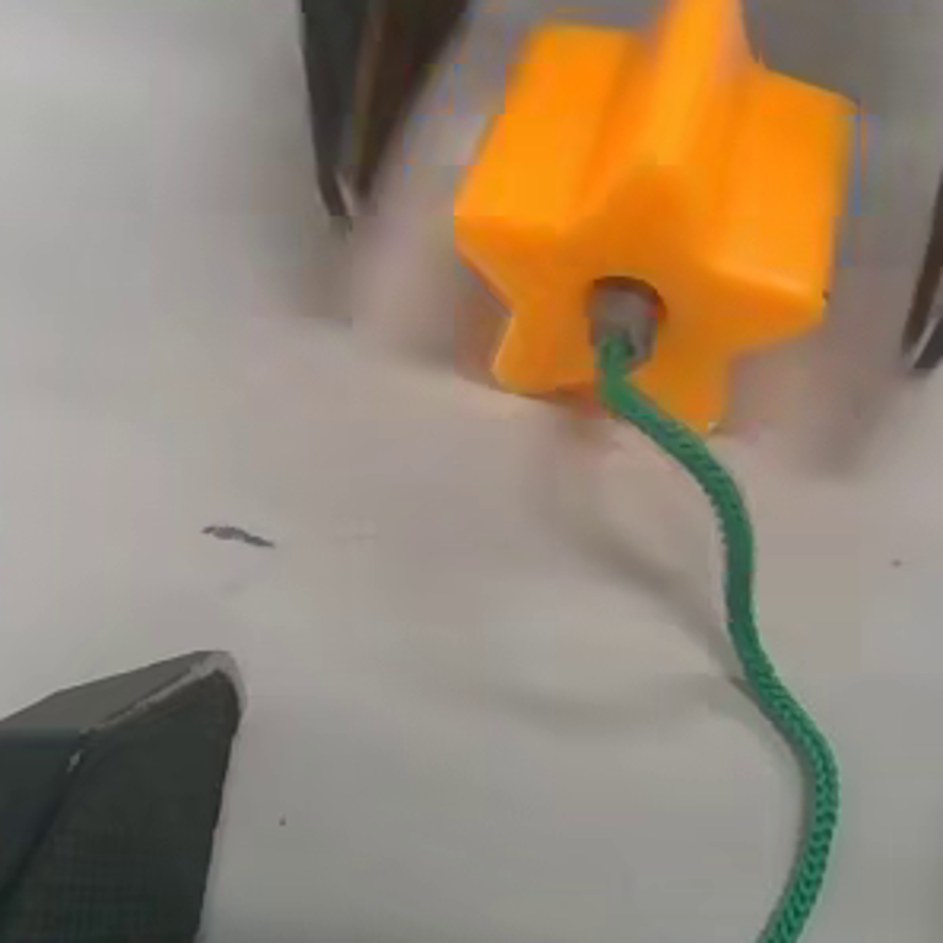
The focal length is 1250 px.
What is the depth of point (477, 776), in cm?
10.3
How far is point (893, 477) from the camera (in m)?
0.121
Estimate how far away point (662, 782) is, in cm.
10.4
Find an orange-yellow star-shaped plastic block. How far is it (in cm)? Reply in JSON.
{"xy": [658, 160], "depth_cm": 9.9}
